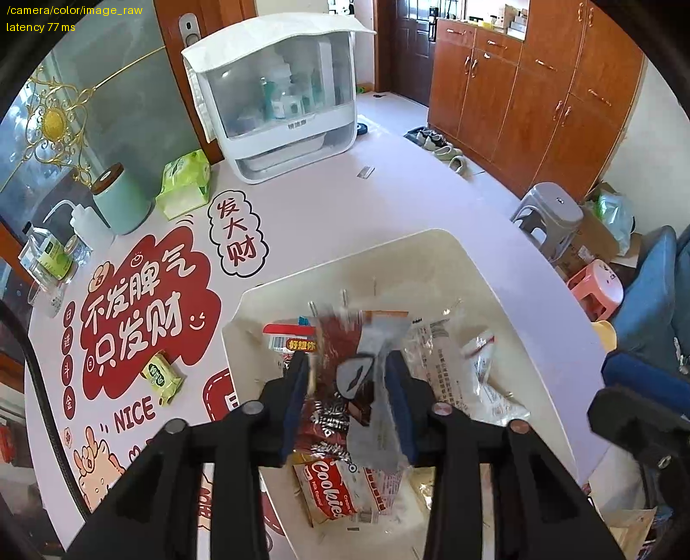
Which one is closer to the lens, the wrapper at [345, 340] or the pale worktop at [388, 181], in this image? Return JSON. {"answer": "wrapper"}
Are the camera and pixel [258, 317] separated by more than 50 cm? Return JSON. {"answer": false}
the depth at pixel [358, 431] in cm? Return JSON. {"answer_cm": 10.1}
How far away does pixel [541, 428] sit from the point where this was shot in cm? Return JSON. {"answer_cm": 17.5}
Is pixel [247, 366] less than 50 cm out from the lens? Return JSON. {"answer": true}
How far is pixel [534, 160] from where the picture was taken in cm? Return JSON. {"answer_cm": 117.1}
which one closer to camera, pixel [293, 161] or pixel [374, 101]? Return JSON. {"answer": "pixel [293, 161]"}
